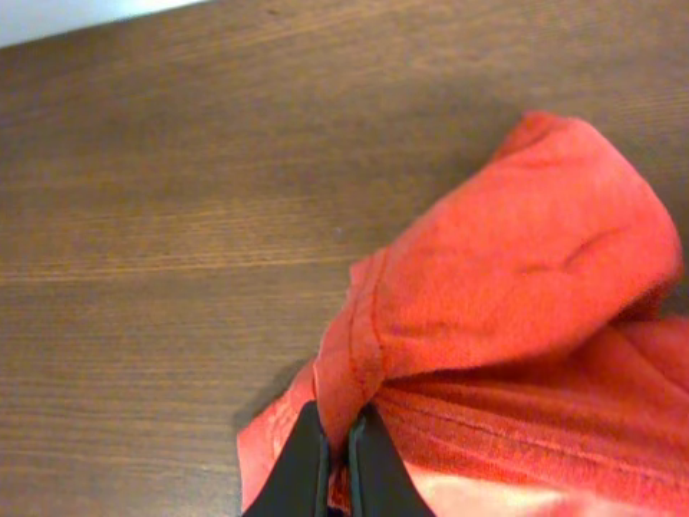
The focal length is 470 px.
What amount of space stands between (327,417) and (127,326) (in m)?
0.206

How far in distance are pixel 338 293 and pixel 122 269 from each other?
4.88 inches

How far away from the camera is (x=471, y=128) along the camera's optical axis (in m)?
0.217

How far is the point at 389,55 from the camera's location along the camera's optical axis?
0.752ft

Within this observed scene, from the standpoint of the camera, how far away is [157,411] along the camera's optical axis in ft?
0.804

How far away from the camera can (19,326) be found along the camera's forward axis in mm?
271

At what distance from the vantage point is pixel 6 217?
279 millimetres

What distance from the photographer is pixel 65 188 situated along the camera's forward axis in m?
0.270

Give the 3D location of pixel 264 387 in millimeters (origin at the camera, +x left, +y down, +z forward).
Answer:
(40, 64, 232)

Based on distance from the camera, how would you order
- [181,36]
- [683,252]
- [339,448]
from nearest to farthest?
[339,448], [683,252], [181,36]

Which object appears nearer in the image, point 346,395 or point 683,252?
point 346,395

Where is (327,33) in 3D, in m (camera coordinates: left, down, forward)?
(0.008, -0.115, 0.238)

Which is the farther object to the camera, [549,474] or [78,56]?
[78,56]

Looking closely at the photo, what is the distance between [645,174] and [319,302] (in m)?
0.155

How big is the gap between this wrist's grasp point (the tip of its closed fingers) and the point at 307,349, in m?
0.133

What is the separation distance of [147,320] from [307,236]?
0.330ft

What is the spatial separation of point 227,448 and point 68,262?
0.461ft

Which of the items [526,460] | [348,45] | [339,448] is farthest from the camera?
[348,45]

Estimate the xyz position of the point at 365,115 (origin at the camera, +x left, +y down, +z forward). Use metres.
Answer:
(-0.010, -0.070, 0.230)

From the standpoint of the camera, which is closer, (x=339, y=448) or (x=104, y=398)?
(x=339, y=448)

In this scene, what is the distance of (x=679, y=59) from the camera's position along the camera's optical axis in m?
0.198

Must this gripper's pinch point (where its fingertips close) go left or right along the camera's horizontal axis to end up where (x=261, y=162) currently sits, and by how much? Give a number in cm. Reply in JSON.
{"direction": "left", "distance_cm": 4.2}

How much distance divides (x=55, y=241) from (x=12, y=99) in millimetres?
97

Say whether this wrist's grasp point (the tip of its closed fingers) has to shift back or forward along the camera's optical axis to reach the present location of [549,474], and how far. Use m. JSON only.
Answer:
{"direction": "forward", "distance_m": 0.064}

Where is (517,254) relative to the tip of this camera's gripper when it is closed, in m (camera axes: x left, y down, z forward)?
(-0.067, -0.035, 0.083)

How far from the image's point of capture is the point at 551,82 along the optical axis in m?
0.210

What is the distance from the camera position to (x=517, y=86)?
0.214 meters
